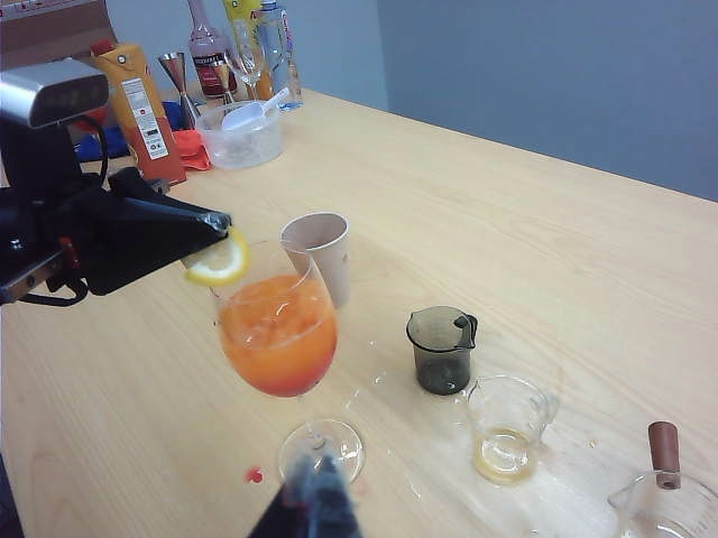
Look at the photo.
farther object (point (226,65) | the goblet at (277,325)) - Point (226,65)
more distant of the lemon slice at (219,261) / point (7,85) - The lemon slice at (219,261)
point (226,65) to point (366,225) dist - 57.8 cm
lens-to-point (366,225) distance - 71.8 cm
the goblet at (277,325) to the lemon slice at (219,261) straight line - 5.7 cm
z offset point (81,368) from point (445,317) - 8.8 cm
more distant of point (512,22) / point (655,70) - Point (512,22)
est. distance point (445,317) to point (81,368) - 40.0 cm
